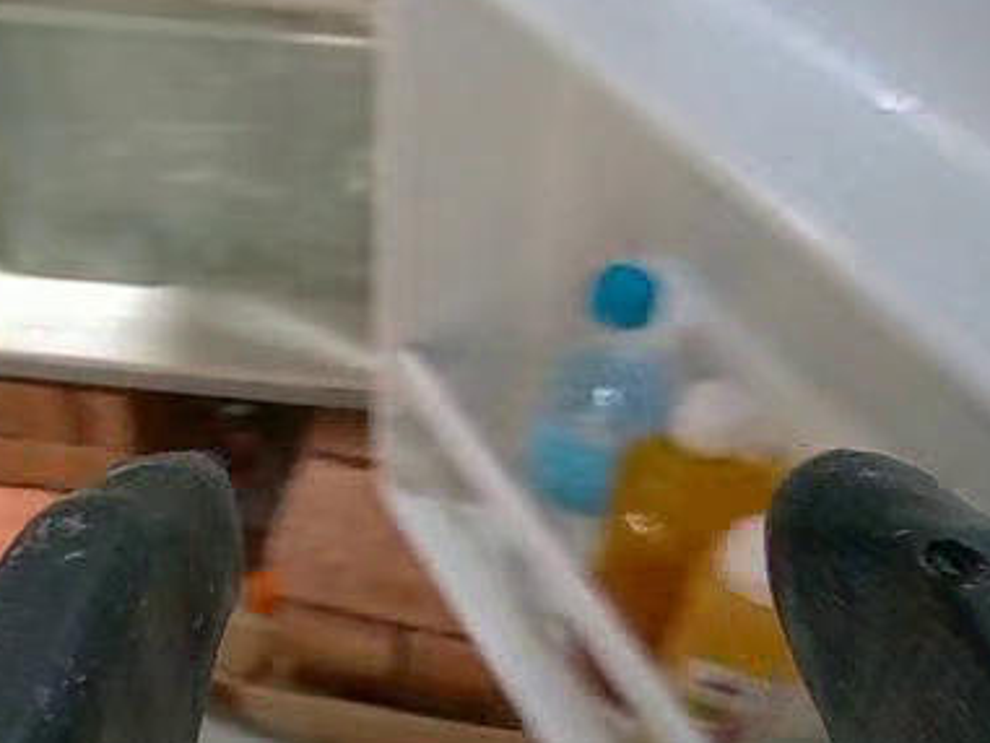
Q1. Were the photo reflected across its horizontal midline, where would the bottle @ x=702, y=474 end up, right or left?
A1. Right.

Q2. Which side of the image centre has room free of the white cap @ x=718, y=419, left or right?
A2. Left.

